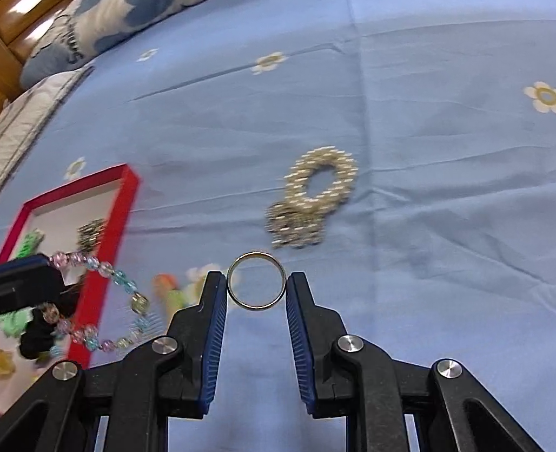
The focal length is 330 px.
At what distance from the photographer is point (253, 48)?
428 millimetres

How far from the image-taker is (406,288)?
0.617ft

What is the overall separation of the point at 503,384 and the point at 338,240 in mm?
143

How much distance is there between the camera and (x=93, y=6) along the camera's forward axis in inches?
27.42

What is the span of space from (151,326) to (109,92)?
509mm

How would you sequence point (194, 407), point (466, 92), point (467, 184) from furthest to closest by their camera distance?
point (466, 92) → point (467, 184) → point (194, 407)

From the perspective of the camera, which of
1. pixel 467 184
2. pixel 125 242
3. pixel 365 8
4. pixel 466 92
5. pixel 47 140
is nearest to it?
pixel 467 184

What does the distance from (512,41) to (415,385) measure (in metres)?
0.386

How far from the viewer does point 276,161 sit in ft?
0.936

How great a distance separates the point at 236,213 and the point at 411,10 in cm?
36.3

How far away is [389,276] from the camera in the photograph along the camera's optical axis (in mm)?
197

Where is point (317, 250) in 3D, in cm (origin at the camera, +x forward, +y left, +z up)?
(22.5, -2.7, -1.7)

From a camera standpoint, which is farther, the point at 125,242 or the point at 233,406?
the point at 125,242

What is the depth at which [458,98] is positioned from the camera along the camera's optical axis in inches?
9.85

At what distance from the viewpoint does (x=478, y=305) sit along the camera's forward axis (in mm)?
164

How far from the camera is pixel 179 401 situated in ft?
0.228

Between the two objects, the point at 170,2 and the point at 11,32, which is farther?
the point at 11,32

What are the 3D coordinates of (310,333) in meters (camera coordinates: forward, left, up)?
(0.092, -0.009, -0.031)

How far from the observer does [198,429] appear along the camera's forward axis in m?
0.172

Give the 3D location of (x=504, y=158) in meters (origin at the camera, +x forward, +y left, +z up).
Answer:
(0.206, -0.172, 0.046)

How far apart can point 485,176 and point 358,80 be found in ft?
0.541

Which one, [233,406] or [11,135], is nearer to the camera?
[233,406]

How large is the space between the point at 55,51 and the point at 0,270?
0.948 metres
